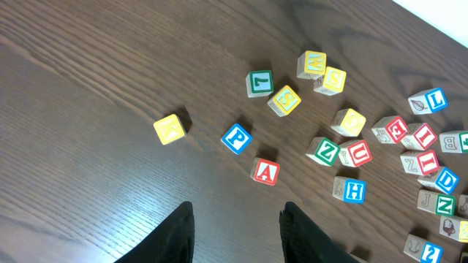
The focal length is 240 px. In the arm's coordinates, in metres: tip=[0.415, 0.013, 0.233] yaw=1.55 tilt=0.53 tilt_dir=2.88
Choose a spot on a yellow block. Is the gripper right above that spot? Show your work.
Yellow block: at (168, 126)
Where the gripper would land: (210, 165)
Offset right in the picture ≈ -0.055 m
Offset up in the picture ≈ 0.052 m
Picture right, in the arm's axes = (cos(yaw), sin(yaw)) = (cos(1.55), sin(1.55)) = (0.021, 1.000)
Picture up, in the arm's axes = (-sin(yaw), cos(yaw)) = (-1.000, 0.021)
Move = offset right × picture right + offset up × picture up = -0.055 × (0.021, 1.000) + 0.052 × (-1.000, 0.021) = (-0.053, -0.054) m
Target = tip + move = (0.415, 0.013) + (-0.053, -0.054) = (0.362, -0.041) m
Distance to move = √((-0.053)² + (-0.054)²) = 0.076 m
Lined up (within 0.02 m)? 0.076 ≥ 0.02, so no
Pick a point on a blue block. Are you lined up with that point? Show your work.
Blue block: at (236, 139)
Where the gripper would land: (210, 165)
Offset right in the picture ≈ 0.031 m
Offset up in the picture ≈ 0.037 m
Picture right, in the arm's axes = (cos(yaw), sin(yaw)) = (cos(1.55), sin(1.55)) = (0.021, 1.000)
Picture up, in the arm's axes = (-sin(yaw), cos(yaw)) = (-1.000, 0.021)
Move = offset right × picture right + offset up × picture up = 0.031 × (0.021, 1.000) + 0.037 × (-1.000, 0.021) = (-0.036, 0.032) m
Target = tip + move = (0.415, 0.013) + (-0.036, 0.032) = (0.379, 0.045) m
Distance to move = √((-0.036)² + 0.032²) = 0.048 m
Lined up (within 0.02 m)? 0.048 ≥ 0.02, so no
